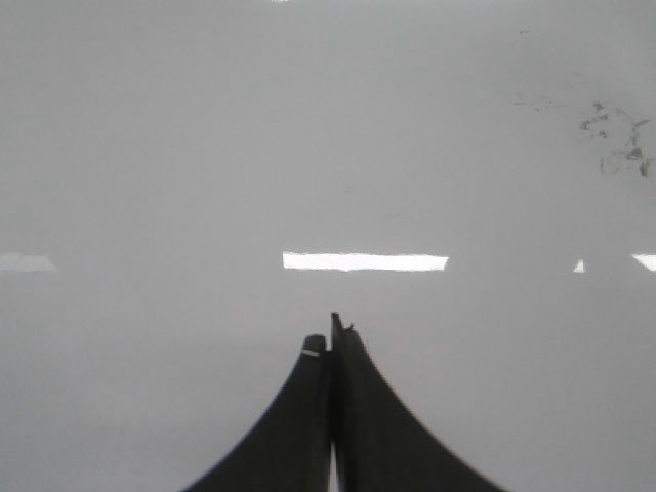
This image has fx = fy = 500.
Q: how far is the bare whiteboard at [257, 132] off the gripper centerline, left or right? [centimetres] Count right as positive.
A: -5.5
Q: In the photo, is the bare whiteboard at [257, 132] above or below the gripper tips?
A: above
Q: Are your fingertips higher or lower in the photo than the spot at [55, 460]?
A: higher
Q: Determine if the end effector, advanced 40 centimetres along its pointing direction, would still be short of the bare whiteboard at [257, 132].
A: no
